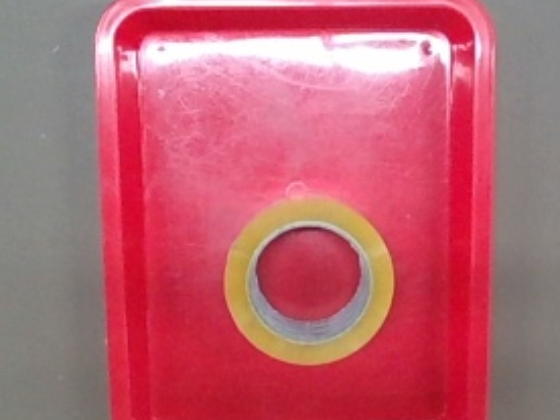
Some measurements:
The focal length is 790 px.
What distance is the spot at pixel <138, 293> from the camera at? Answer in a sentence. Measured from the camera, the spot at pixel <138, 293> is 55.5 cm away.
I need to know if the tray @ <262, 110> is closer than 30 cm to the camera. no
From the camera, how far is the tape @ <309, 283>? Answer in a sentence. The distance between the lens and the tape @ <309, 283> is 56.2 cm.
